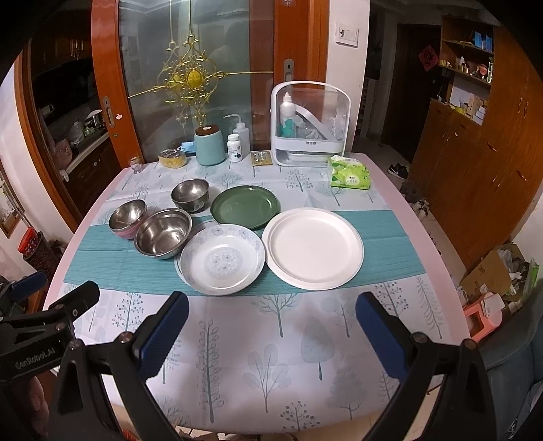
Which is farther out, the spot at pixel <310, 219> or the spot at pixel <357, 390>?
The spot at pixel <310, 219>
Based on this photo, what's the distance between the spot at pixel <357, 390> and the spot at pixel <139, 84>?
1126 mm
At what distance from the camera does the spot at pixel <156, 255> appear?
384 mm
